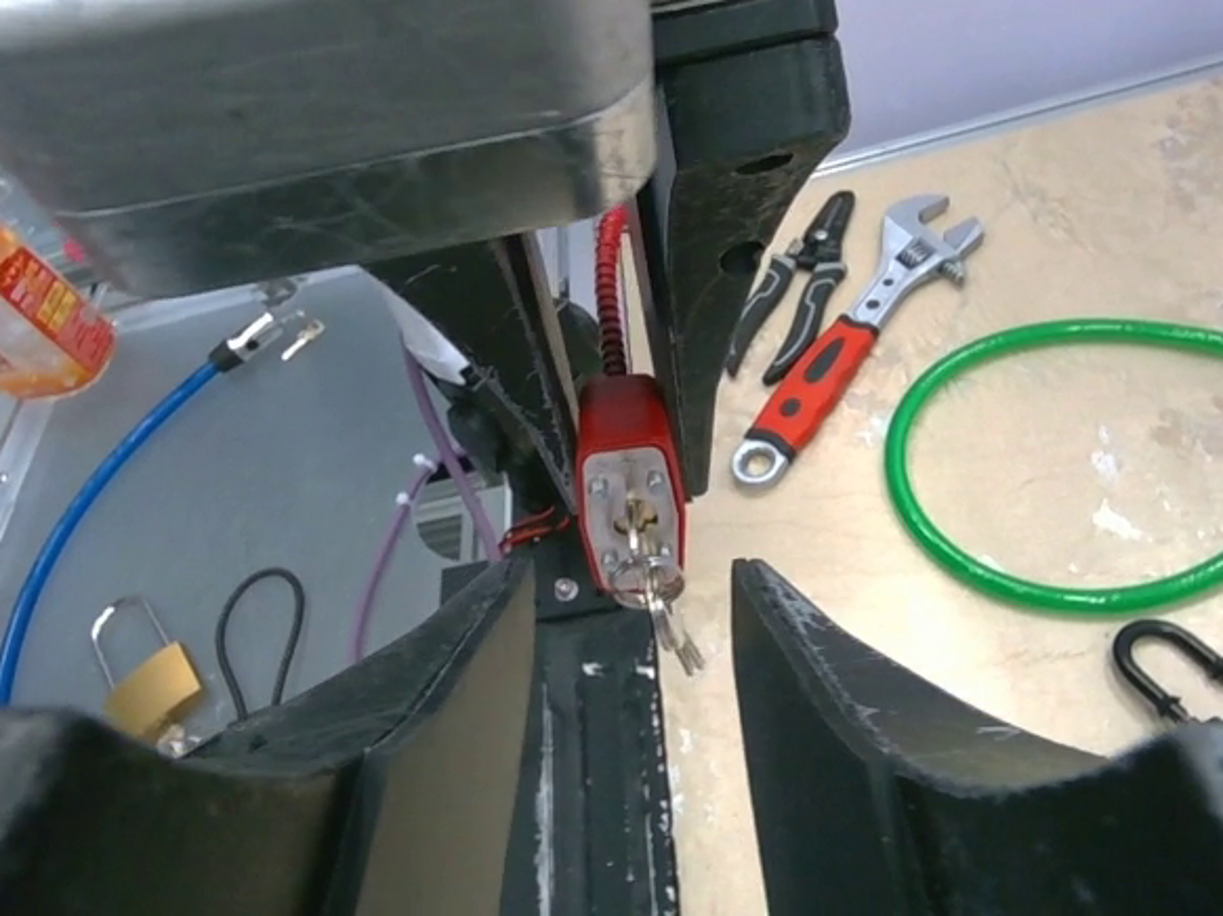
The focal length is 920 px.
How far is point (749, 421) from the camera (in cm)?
57.2
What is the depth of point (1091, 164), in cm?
61.9
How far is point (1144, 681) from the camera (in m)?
0.410
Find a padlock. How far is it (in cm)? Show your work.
Location: (154, 696)
Opposite edges: (108, 693), (174, 640)
Apparent size = √((174 - 108)² + (693 - 640)²) = 85 px
True size ≈ 5.1 cm
Depth = focal length × true size / apparent size = 920 × 5.1 / 85 = 55.2 cm
